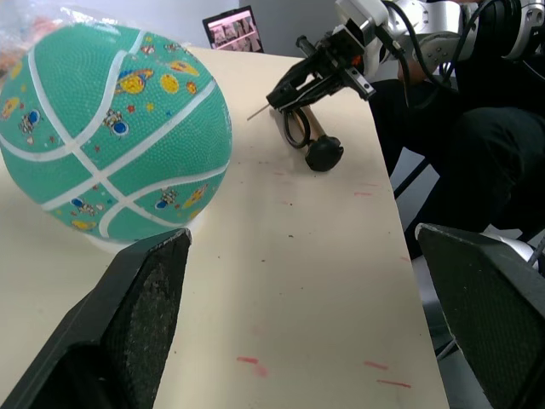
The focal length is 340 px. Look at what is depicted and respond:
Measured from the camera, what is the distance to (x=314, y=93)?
0.330 metres

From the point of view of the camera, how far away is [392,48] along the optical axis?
1.022 feet

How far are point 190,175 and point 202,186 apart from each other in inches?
0.64

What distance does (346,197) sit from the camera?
358 mm

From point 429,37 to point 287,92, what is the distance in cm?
15.6

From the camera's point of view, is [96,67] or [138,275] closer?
[138,275]

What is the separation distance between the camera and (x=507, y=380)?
0.064m

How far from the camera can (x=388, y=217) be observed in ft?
1.110

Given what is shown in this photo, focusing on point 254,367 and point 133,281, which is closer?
point 133,281

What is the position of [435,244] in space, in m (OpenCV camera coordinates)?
(0.045, 0.011, 0.093)

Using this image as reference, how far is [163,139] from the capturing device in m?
0.195

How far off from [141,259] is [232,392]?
162 mm

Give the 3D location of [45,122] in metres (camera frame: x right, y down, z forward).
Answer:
(-0.121, -0.043, 0.179)

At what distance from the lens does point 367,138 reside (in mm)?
461

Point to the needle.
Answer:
(258, 112)

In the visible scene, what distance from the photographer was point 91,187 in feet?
0.619

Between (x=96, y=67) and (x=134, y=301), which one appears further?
(x=96, y=67)

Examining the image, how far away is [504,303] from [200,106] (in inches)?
7.48
